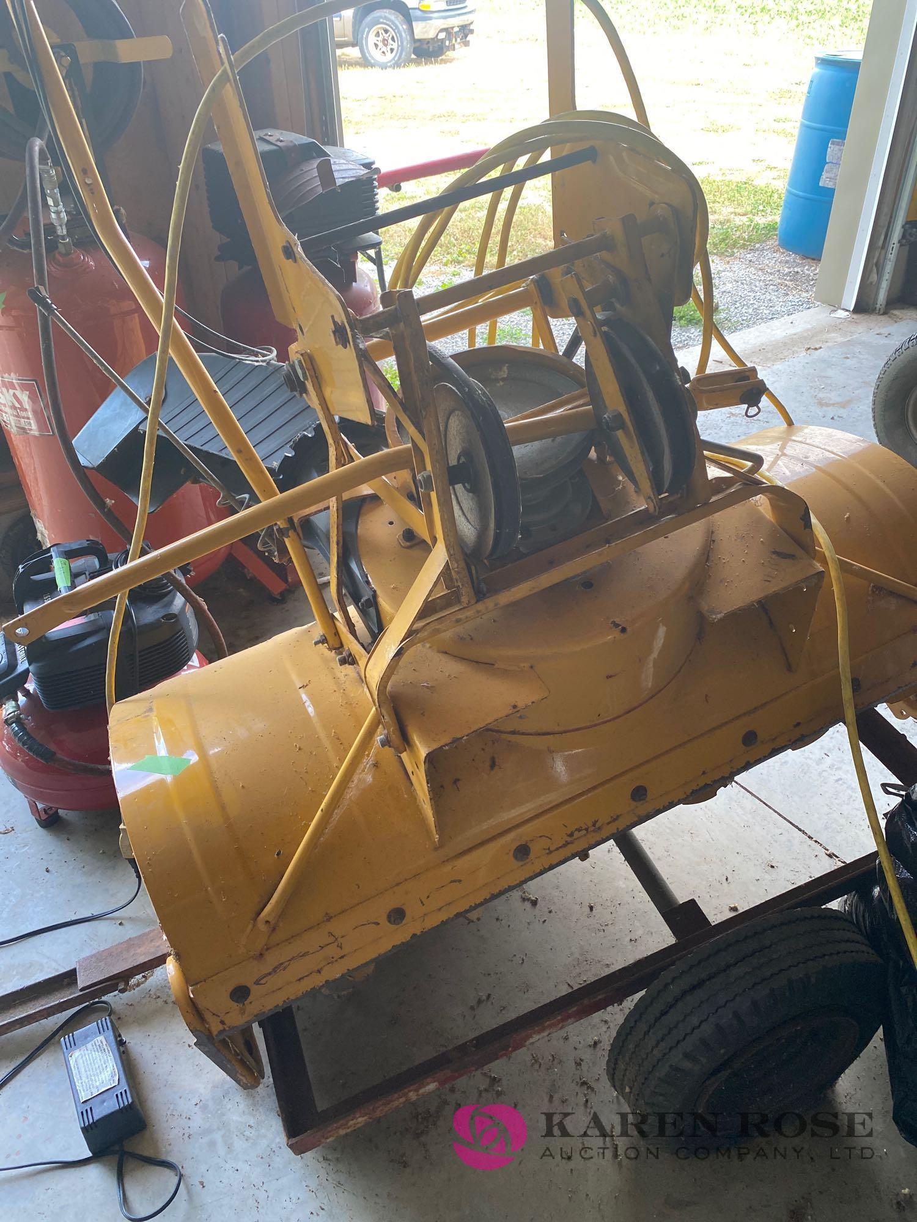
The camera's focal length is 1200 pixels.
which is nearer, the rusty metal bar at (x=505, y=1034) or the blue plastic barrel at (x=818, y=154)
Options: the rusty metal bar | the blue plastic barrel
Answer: the rusty metal bar
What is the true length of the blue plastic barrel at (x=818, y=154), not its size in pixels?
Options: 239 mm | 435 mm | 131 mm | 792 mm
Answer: 792 mm
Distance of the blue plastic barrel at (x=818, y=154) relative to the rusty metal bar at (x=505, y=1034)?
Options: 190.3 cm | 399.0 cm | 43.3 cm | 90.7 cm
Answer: 399.0 cm
